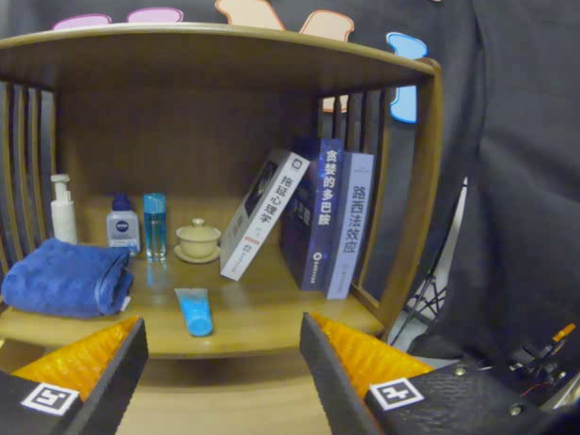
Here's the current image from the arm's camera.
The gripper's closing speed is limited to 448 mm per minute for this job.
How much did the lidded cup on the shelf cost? I can't tell from the photo what the lidded cup cost.
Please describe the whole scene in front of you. I see a wooden shelf unit with slatted sides, holding a folded blue towel, some bottles, a lidded cup, a small blue tube and a few books leaning toward the right side. Dark fabric hangs behind and beside the shelf. My two gripper fingers, with orange inner pads, reach in from the bottom of the view.
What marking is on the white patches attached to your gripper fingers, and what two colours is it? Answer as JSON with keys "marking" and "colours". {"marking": "square fiducial-style pattern", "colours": ["black", "white"]}
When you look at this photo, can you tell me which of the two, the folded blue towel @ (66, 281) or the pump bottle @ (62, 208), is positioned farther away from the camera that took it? pump bottle
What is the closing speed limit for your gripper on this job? My gripper's closing speed is limited to 448 mm per minute.
